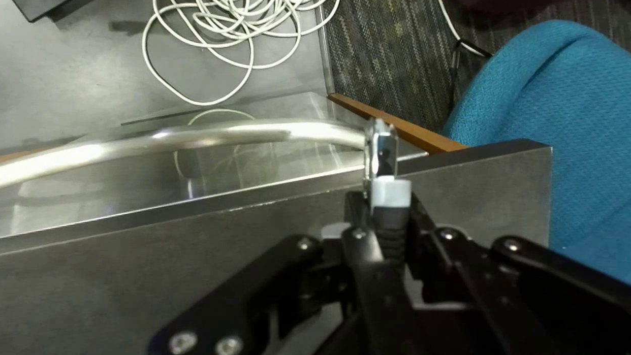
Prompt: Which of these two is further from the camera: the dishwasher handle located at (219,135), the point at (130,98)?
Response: point at (130,98)

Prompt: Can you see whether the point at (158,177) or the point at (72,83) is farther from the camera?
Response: point at (72,83)

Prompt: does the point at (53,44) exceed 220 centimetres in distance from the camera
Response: nope

